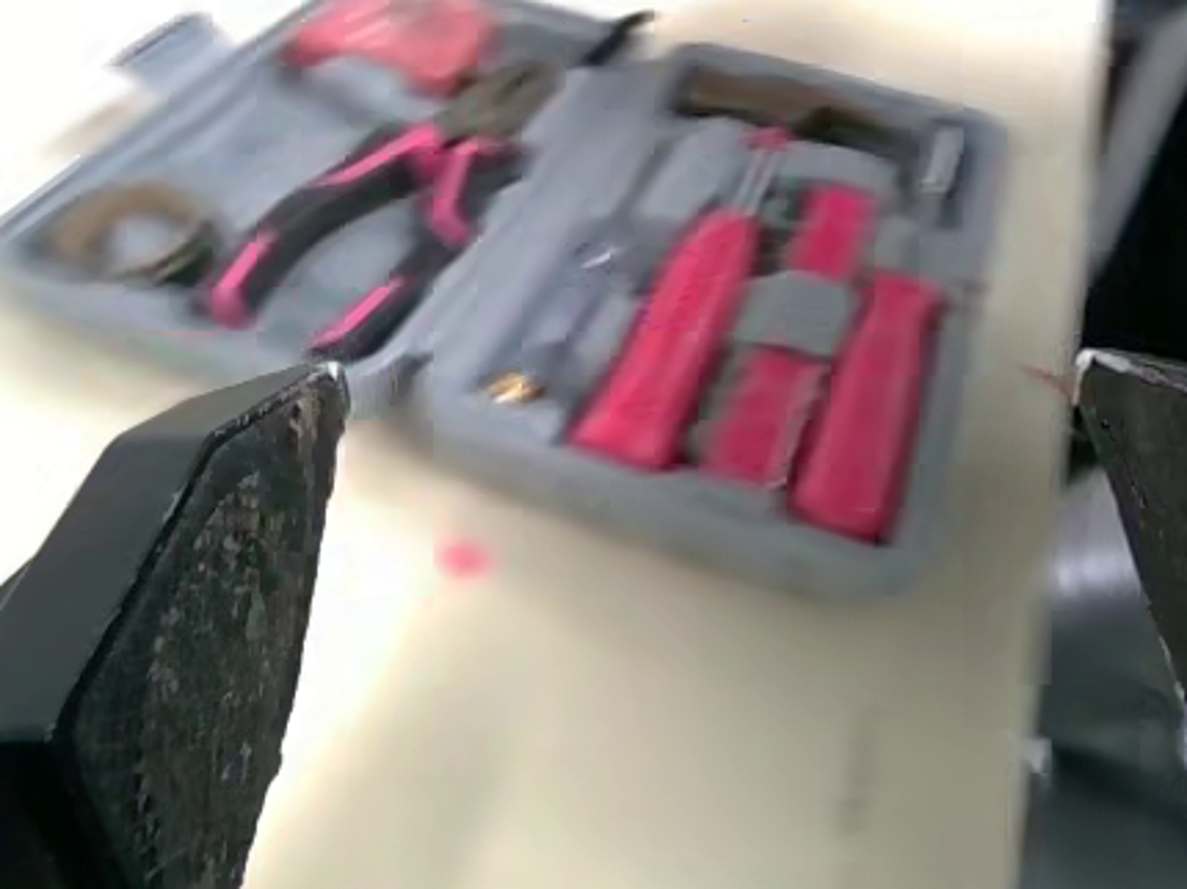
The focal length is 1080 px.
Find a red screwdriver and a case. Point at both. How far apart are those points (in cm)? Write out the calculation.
Red screwdriver: pixel (639, 418), depth ~ 24.0 cm
Case: pixel (619, 169), depth ~ 31.9 cm
Offset in the image plane ~ 6.4 cm
Depth offset = 31.9 - 24.0 = 7.9 cm
Total distance = sqrt(offset in the image plane**2 + depth offset**2) = sqrt(6.4**2 + 7.9**2) = 10.2 cm
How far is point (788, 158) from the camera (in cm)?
33.0
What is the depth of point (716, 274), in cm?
28.2
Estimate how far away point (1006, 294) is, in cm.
30.8
